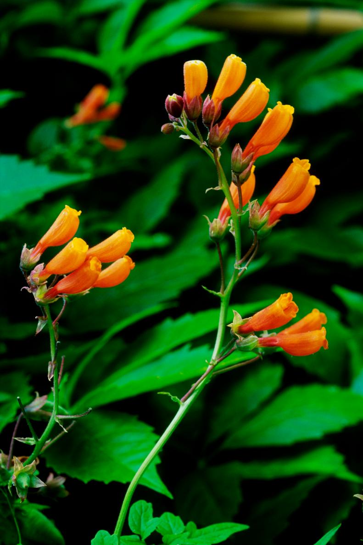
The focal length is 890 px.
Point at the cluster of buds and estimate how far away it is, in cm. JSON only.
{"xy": [75, 260], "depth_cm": 31.0}
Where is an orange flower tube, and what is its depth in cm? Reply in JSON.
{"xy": [298, 342], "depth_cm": 32.3}
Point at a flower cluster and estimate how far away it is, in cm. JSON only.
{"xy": [256, 146], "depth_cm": 33.0}
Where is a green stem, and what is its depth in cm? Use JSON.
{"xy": [177, 417], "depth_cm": 31.1}
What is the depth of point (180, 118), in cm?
33.1
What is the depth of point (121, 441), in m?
0.383
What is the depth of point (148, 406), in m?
0.477
